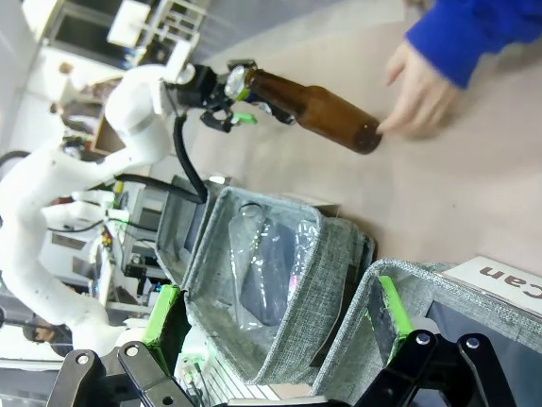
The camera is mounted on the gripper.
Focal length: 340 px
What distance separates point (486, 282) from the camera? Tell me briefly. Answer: The depth of point (486, 282) is 23.2 cm.
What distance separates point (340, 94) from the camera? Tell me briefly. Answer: The depth of point (340, 94) is 52.4 cm.
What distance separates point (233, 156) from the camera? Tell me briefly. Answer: The depth of point (233, 156) is 78.4 cm.
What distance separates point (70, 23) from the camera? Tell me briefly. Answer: The depth of point (70, 23) is 416.8 cm.
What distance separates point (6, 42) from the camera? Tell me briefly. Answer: The depth of point (6, 42) is 306.7 cm.
